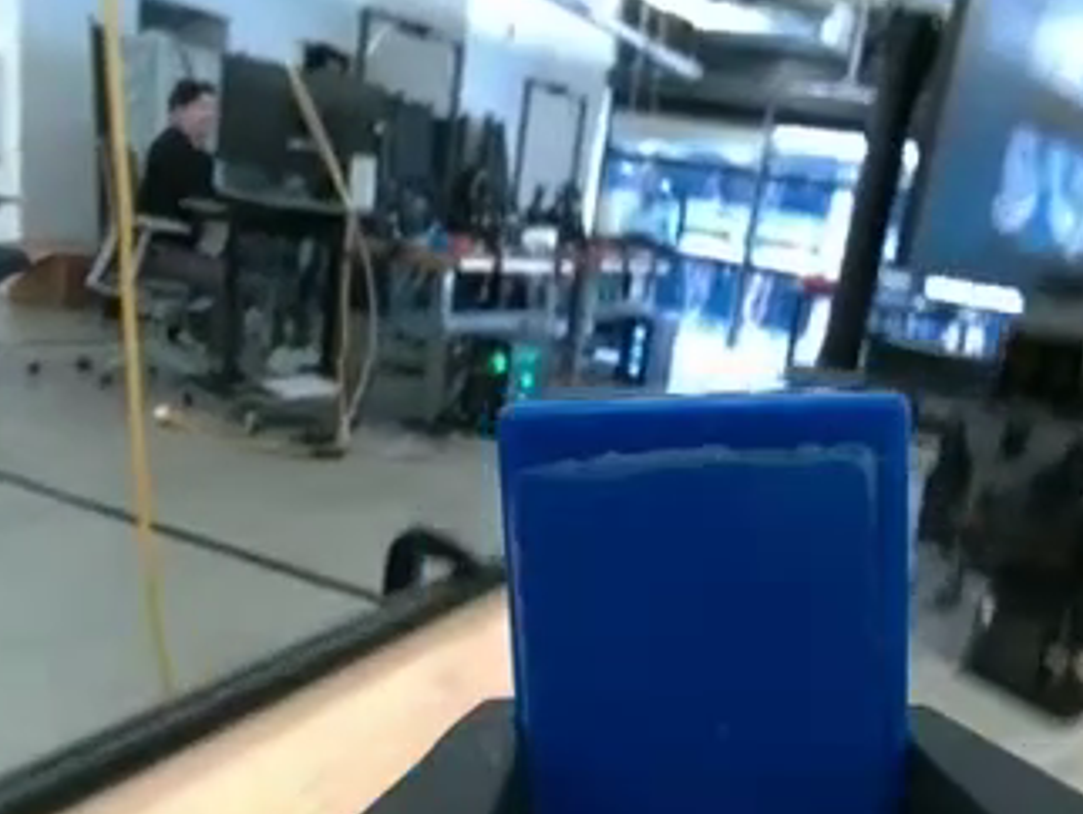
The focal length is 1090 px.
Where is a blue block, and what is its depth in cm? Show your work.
Position in the image: (714, 728)
Edge pixels: (515, 733), (905, 723)
Size in the image = √((905 − 515)² + (733 − 723)²) = 390 px
True size ≈ 3.3 cm
Depth = focal length × true size ÷ size in the image = 1090 × 3.3 ÷ 390 = 9.2 cm
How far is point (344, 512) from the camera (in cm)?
405.4
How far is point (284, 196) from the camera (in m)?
4.17
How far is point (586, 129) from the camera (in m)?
5.35
